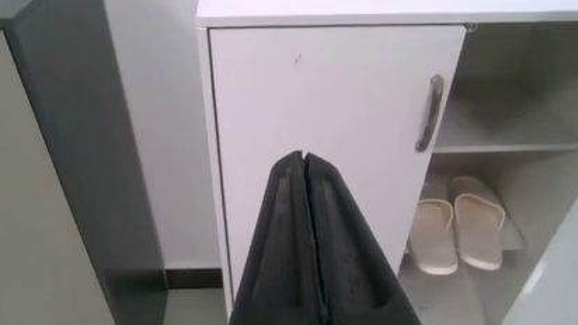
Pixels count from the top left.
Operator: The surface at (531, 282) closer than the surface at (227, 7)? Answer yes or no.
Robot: No
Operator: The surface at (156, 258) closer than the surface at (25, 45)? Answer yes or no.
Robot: No
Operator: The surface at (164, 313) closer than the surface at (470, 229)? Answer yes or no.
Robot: No
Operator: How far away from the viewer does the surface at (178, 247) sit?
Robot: 98.3 centimeters
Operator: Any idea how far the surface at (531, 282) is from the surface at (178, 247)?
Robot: 66.4 centimeters
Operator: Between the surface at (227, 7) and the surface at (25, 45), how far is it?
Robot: 19.2 centimeters
